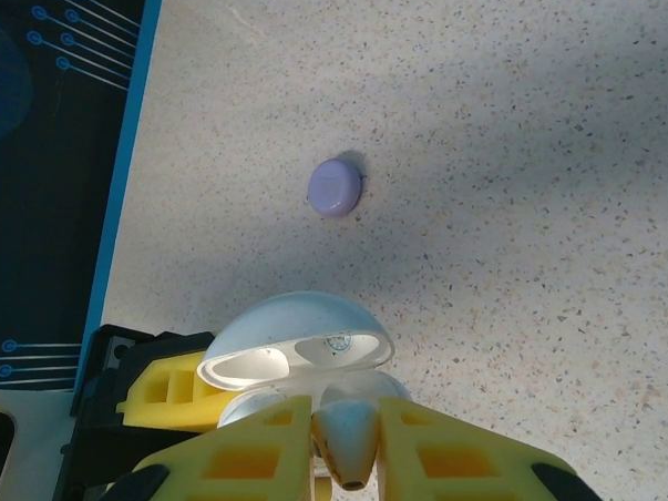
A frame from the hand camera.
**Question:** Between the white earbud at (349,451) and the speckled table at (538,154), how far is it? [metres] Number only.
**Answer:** 0.247

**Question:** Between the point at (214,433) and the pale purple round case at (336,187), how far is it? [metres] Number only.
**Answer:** 0.290

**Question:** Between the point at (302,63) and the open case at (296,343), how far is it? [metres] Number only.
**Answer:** 0.393

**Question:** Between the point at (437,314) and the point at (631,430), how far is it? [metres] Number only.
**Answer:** 0.125

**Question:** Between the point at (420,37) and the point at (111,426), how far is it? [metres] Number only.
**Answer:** 0.335

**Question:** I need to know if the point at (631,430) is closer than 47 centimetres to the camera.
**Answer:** yes

